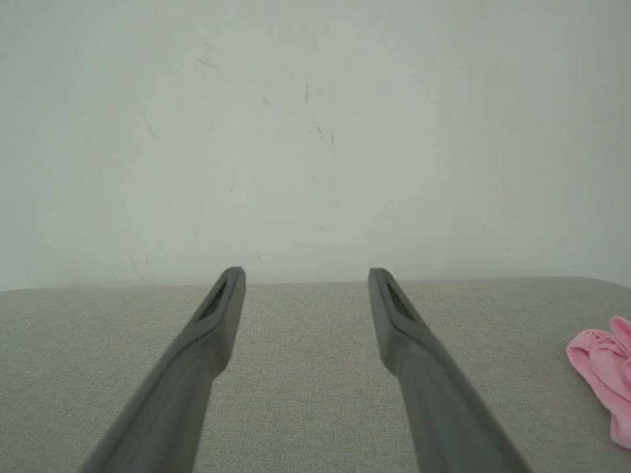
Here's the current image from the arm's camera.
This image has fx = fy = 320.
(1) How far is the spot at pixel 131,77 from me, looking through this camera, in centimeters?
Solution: 49.0 cm.
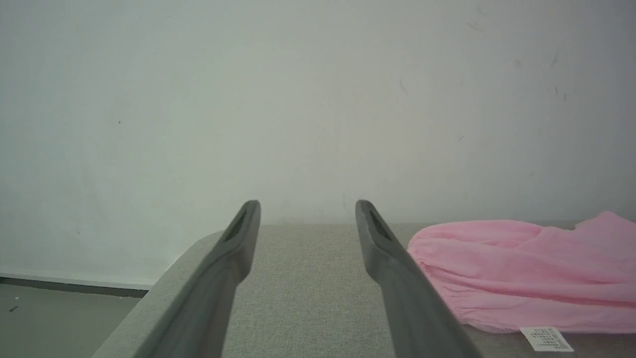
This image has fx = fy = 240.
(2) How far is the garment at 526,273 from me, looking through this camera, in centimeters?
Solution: 26.9 cm.
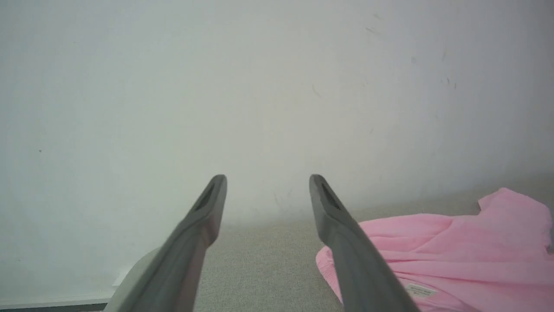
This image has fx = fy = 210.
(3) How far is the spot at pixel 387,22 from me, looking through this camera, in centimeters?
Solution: 38.5 cm.
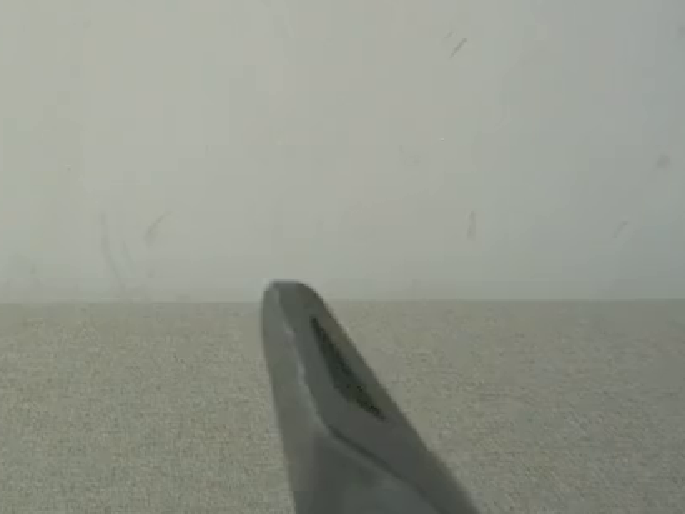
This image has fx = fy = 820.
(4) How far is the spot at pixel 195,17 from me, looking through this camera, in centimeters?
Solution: 50.8 cm.
